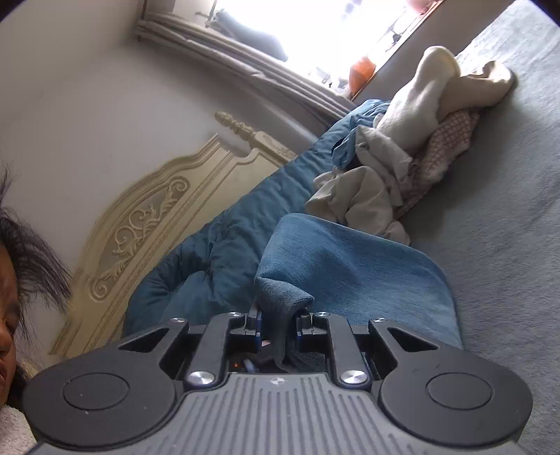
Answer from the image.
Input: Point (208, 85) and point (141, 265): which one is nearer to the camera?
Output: Point (141, 265)
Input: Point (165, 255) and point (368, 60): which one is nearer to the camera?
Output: Point (165, 255)
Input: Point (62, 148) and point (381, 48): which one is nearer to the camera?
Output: Point (62, 148)
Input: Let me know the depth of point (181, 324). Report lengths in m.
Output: 0.09 meters
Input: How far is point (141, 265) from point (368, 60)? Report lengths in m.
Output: 1.92 meters
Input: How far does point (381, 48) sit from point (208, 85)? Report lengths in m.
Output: 1.36 meters
